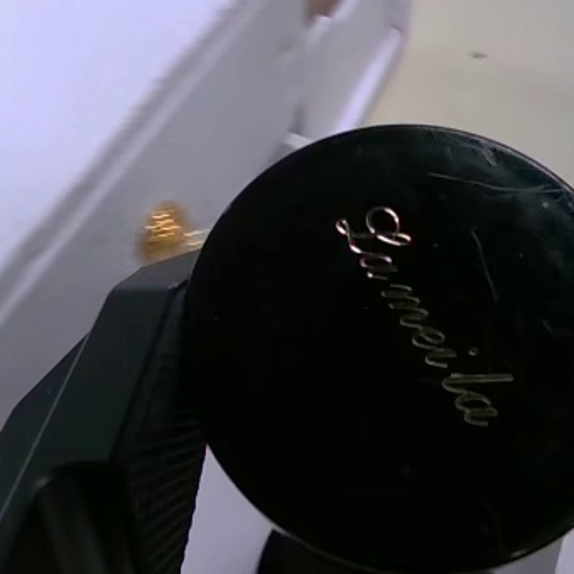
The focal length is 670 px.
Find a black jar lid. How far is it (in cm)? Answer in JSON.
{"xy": [421, 350], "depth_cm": 7.0}
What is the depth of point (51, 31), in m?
0.147
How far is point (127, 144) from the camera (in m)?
0.133
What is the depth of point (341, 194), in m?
0.073
